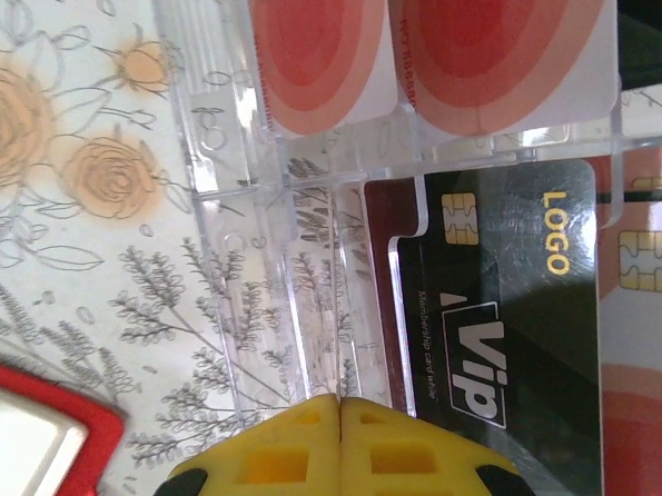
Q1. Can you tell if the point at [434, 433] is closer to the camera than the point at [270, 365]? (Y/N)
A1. Y

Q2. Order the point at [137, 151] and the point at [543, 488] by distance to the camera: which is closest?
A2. The point at [543, 488]

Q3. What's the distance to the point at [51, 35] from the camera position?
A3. Approx. 136 mm

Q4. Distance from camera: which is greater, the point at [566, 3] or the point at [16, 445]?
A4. The point at [16, 445]

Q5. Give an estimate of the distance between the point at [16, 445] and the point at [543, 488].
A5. Approx. 165 mm

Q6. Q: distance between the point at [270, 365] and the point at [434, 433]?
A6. Approx. 101 mm

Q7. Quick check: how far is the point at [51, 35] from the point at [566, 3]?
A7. Approx. 145 mm

